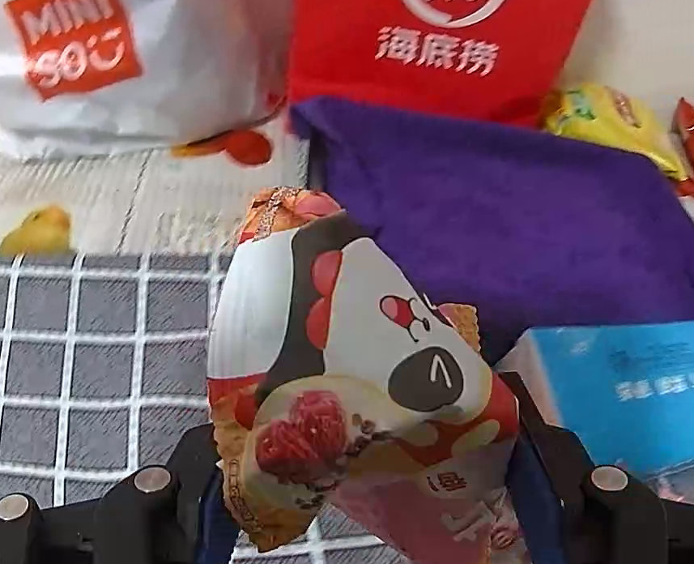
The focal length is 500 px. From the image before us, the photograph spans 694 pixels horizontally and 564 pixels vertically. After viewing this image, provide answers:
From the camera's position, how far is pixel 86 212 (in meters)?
0.319

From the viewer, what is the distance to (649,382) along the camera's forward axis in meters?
0.221

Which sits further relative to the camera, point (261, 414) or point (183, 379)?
point (183, 379)

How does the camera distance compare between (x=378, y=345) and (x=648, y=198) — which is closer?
(x=378, y=345)

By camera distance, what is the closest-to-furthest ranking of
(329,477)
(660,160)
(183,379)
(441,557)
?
(329,477) → (441,557) → (183,379) → (660,160)

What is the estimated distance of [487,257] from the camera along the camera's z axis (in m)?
0.341

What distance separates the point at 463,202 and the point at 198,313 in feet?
0.704

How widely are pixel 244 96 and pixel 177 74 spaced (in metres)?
0.075

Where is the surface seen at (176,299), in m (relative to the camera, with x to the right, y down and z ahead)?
(-0.099, 0.011, 0.278)

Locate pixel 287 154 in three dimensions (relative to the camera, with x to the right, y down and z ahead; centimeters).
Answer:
(-4.9, -10.2, 39.2)

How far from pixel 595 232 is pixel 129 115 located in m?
0.380

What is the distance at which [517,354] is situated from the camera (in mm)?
252

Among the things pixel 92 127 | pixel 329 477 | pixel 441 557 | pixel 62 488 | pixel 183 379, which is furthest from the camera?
pixel 92 127

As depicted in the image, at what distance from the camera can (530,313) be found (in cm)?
31.3

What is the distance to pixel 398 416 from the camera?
0.242 feet

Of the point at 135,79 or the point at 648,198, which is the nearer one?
the point at 135,79

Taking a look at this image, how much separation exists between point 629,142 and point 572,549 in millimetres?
482

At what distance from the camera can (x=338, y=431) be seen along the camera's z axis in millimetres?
72

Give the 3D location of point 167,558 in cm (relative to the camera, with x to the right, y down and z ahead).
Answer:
(-2.8, 4.2, 6.4)

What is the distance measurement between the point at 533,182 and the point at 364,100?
6.32 inches

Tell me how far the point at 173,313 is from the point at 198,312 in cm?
1.5

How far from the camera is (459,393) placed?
7.8cm

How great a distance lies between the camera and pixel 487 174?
0.399 meters
